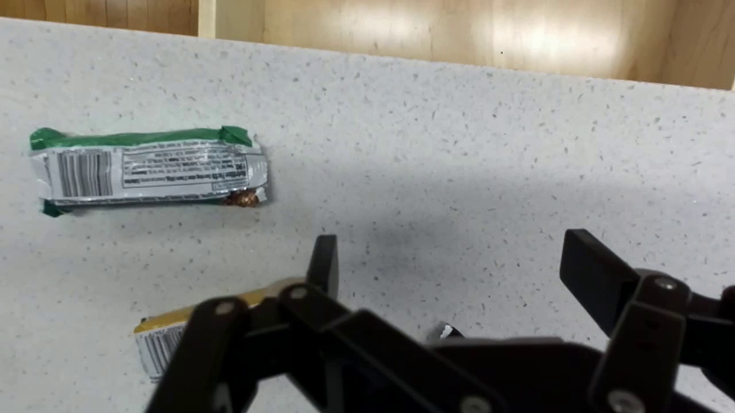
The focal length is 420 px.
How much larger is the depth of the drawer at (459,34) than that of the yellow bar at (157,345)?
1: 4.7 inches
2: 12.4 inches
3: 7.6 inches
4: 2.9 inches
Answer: 1
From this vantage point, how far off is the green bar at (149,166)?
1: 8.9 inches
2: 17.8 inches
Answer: 1
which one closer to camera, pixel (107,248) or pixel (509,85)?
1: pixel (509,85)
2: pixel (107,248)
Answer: 1
